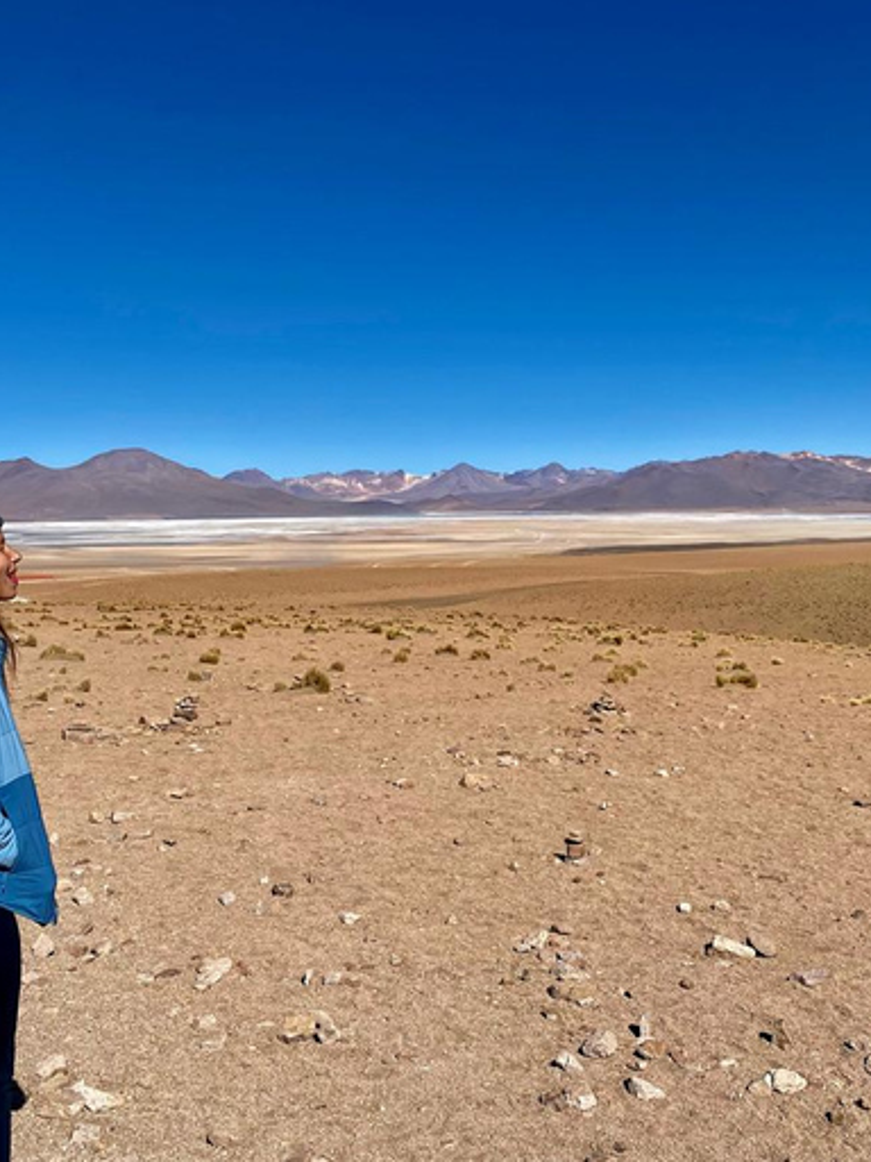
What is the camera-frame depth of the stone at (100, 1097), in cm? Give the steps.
Edge pixels: (70, 1087), (121, 1105)
Real span parallel to the image plane ≈ 24.4 cm
Span in pixels = √((121 - 70)² + (1105 - 1087)²) = 54 px
Focal length ≈ 1000 px
Distance from the camera = focal length × real span / span in pixels = 1000 × 24.4 / 54 = 451.9 cm
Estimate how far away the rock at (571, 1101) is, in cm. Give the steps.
Edge pixels: (537, 1100), (598, 1102)
Real span parallel to the image plane ≈ 28.3 cm
Span in pixels = √((598 - 537)² + (1102 - 1100)²) = 61 px
Distance from the camera = focal length × real span / span in pixels = 1000 × 28.3 / 61 = 463.9 cm
